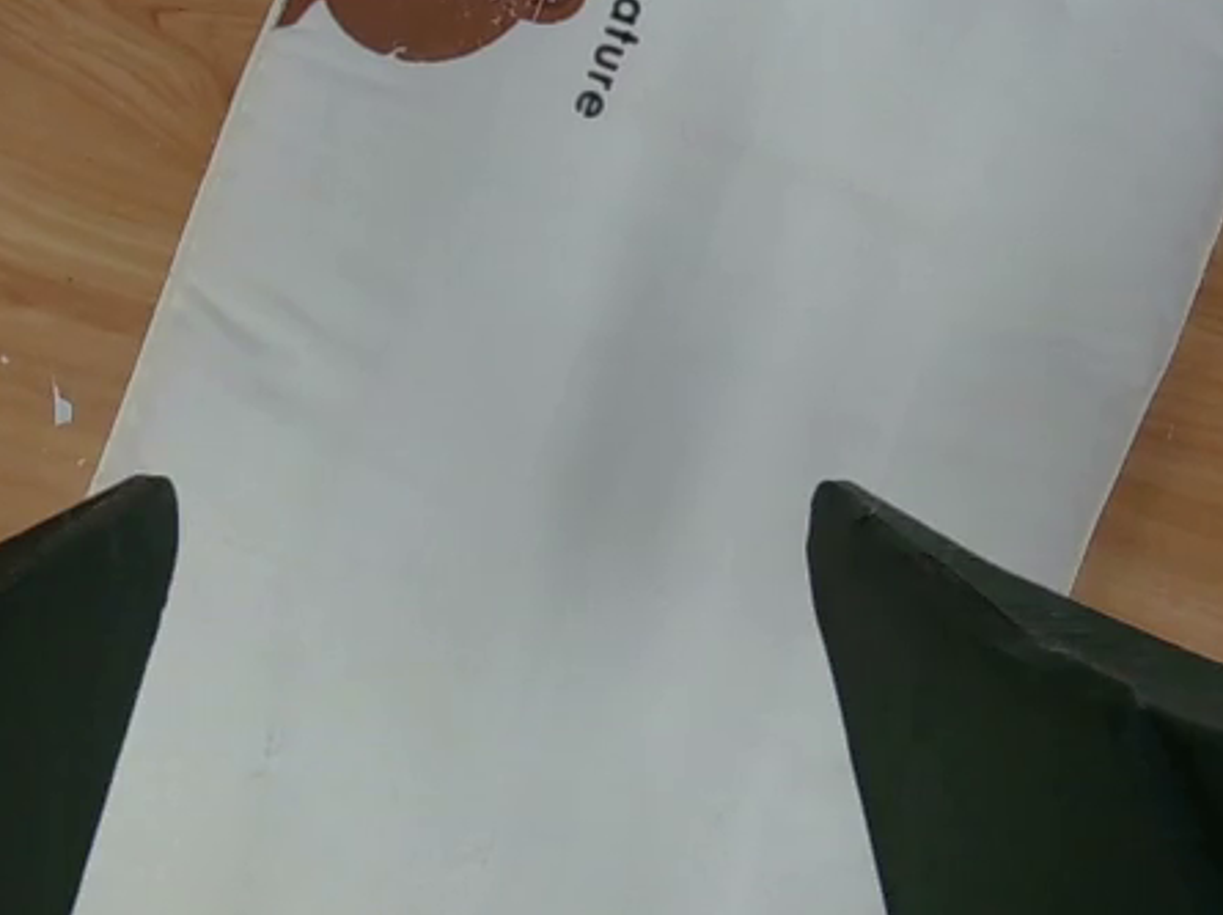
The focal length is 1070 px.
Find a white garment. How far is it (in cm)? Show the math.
Position in the image: (501, 383)
Endpoints: (206, 184), (1089, 530)
Apparent size = √((1089 − 206)² + (530 − 184)²) = 948 px
True size ≈ 27.9 cm
Depth = focal length × true size / apparent size = 1070 × 27.9 / 948 = 31.5 cm
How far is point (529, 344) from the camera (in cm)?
29.9
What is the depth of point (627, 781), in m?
0.292
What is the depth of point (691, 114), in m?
0.296
